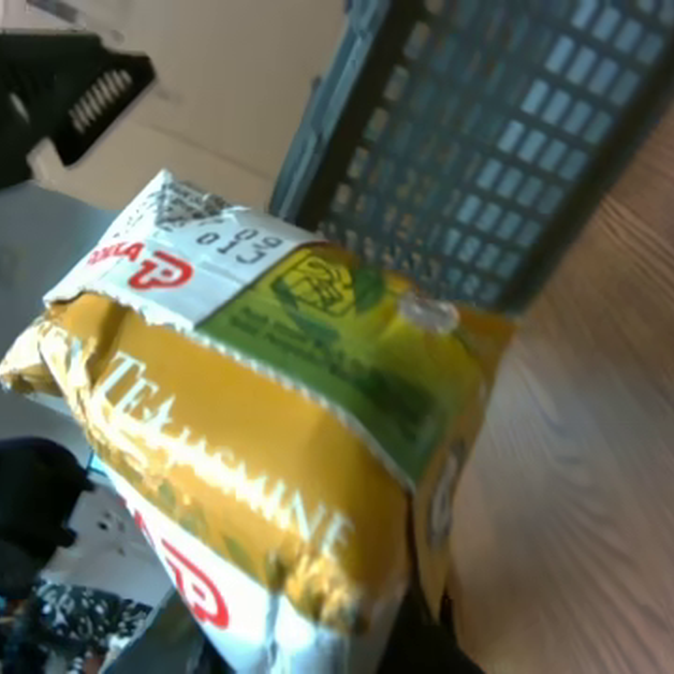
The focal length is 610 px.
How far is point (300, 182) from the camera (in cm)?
55.0
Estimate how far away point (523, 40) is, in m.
0.491
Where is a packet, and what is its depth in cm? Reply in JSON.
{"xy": [272, 382], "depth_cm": 7.1}
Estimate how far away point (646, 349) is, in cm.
46.0
